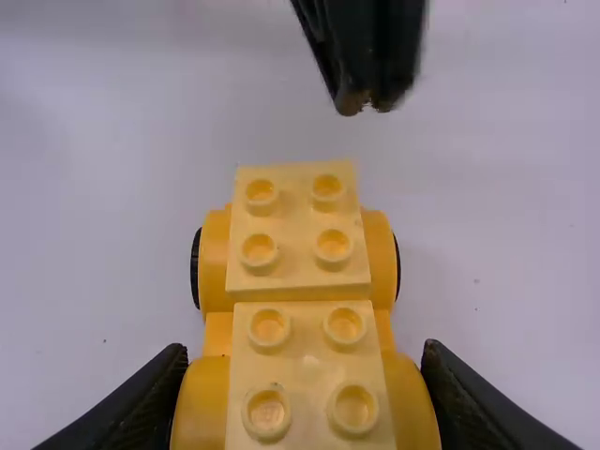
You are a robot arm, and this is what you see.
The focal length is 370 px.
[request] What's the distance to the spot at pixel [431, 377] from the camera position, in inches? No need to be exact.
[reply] Roughly 3 inches
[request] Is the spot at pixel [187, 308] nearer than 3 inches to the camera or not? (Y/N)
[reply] N
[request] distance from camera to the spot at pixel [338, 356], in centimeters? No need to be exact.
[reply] Roughly 7 centimeters
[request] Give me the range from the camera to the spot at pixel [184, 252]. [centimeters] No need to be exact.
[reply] Roughly 14 centimeters
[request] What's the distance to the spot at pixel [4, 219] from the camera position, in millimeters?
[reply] Roughly 143 millimeters
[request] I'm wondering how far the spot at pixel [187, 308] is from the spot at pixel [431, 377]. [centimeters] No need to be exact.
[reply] Roughly 8 centimeters
